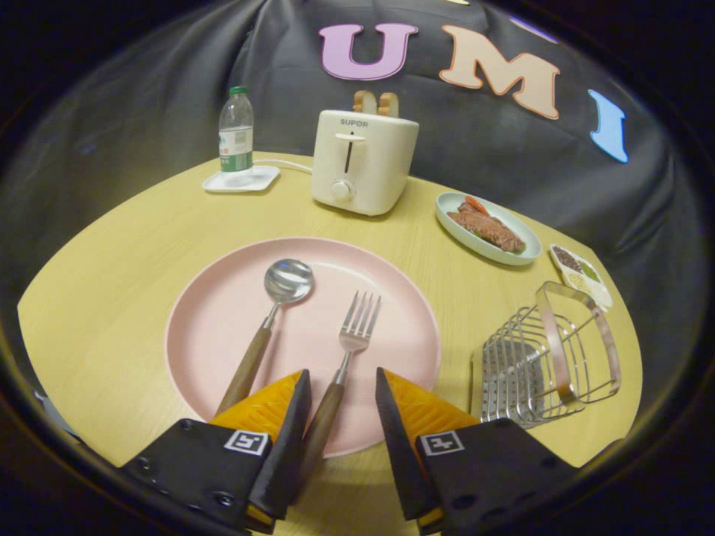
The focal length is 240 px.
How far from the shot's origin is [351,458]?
0.119m

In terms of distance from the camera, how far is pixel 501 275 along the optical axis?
30.6 centimetres

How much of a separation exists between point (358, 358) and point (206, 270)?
6.28 inches

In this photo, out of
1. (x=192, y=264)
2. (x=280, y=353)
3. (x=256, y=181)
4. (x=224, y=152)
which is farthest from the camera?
(x=256, y=181)

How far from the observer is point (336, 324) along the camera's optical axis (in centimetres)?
20.7

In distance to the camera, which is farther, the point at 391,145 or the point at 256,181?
the point at 256,181

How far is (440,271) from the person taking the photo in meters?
0.295

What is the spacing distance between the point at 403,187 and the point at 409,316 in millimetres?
324

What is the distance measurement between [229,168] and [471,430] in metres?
0.516

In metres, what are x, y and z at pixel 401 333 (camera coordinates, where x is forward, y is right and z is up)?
(0.203, 0.039, -0.065)

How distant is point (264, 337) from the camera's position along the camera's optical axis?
16.0 centimetres

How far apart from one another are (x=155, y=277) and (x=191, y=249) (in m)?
0.067

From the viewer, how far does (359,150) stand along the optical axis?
0.942 ft

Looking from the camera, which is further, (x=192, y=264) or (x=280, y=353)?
(x=192, y=264)

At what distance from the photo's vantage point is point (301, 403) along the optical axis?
0.104 meters

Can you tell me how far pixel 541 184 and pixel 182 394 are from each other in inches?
32.96

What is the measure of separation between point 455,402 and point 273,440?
163 mm

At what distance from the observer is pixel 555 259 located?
0.343 m

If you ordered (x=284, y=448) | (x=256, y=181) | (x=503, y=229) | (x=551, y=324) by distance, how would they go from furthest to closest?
(x=256, y=181), (x=503, y=229), (x=551, y=324), (x=284, y=448)

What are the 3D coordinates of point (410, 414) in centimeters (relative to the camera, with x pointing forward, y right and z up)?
(8.8, 2.4, -7.4)

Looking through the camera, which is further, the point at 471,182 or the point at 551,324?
the point at 471,182

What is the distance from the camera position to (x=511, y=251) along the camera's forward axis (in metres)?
0.296

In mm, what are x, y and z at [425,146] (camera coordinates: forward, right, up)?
(575, 189, 387)
